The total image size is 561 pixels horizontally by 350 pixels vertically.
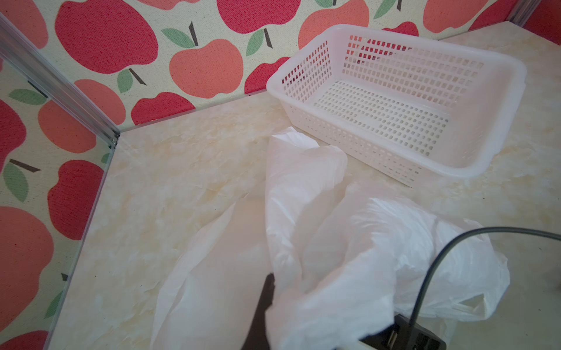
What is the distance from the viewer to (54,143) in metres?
0.440

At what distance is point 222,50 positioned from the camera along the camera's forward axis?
0.490 m

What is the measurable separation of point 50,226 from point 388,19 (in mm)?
897

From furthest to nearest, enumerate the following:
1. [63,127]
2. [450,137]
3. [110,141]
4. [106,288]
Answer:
[110,141], [63,127], [450,137], [106,288]

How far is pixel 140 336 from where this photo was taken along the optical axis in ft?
0.948

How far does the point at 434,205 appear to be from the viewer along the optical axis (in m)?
0.318

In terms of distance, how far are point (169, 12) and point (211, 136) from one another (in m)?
0.254

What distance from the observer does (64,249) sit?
16.10 inches

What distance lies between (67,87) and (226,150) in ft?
1.324

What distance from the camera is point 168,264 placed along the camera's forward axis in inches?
13.32

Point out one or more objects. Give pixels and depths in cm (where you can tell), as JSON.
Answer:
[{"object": "plastic bag", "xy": [349, 242]}, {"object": "white basket", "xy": [379, 148], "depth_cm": 29.4}]

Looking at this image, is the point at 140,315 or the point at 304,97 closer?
the point at 140,315

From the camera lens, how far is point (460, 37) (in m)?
0.530

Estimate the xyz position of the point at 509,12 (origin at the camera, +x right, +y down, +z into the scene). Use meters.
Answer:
(0.664, -0.424, 0.560)

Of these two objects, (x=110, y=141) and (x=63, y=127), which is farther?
(x=110, y=141)

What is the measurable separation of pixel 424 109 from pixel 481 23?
0.422 m

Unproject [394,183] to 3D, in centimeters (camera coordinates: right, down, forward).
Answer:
(21.0, 2.0, 34.8)

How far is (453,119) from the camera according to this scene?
393mm
